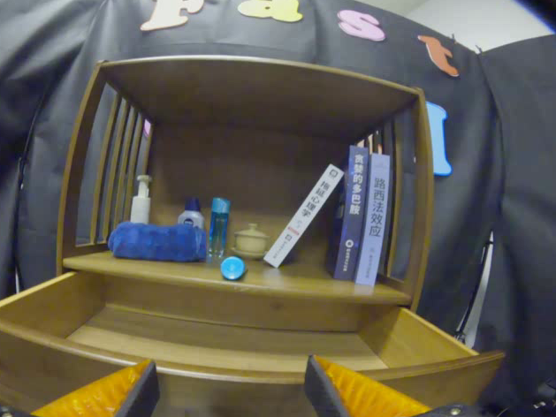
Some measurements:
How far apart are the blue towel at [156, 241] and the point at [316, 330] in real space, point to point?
about 13.1 in
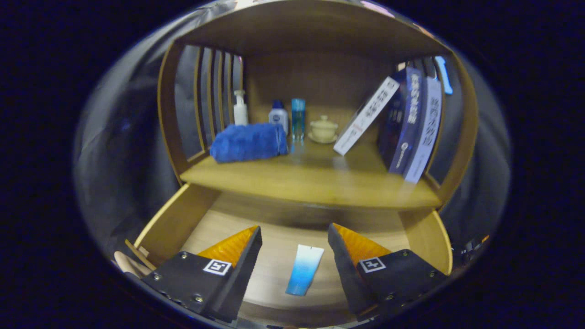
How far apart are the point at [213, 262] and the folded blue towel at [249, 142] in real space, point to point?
about 10.4 in
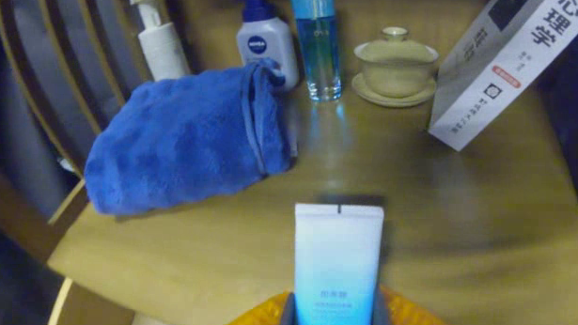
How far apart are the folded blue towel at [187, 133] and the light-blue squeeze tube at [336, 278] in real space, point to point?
about 5.7 in
